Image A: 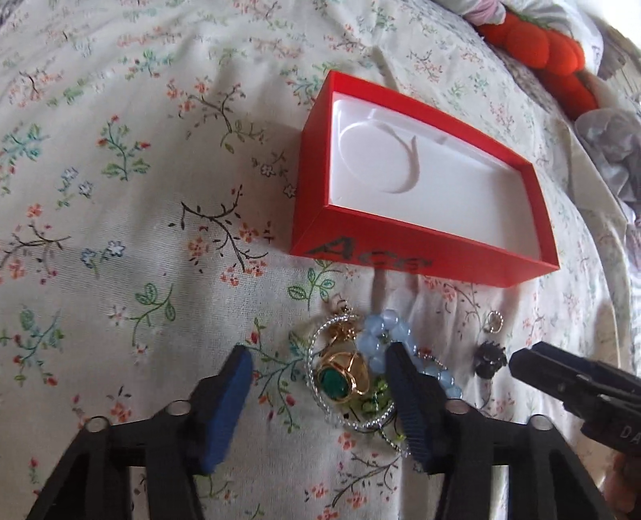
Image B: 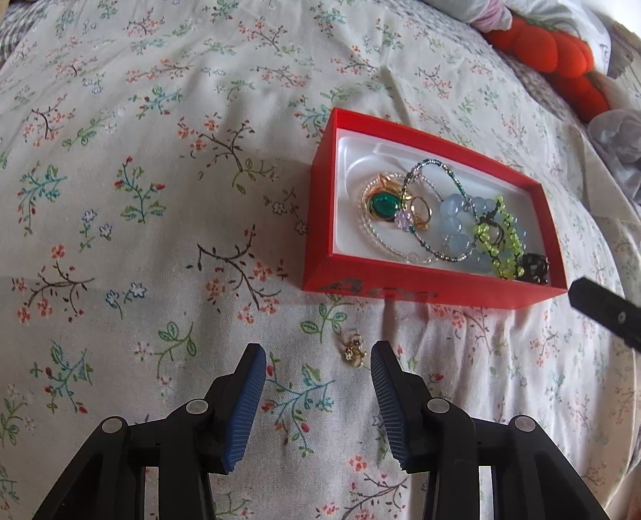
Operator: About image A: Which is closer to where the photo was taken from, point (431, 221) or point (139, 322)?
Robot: point (139, 322)
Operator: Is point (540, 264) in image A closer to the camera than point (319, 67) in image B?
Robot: yep
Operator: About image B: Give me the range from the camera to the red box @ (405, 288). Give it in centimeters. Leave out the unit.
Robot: 15.5
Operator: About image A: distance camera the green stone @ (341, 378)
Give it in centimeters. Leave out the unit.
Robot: 13.6
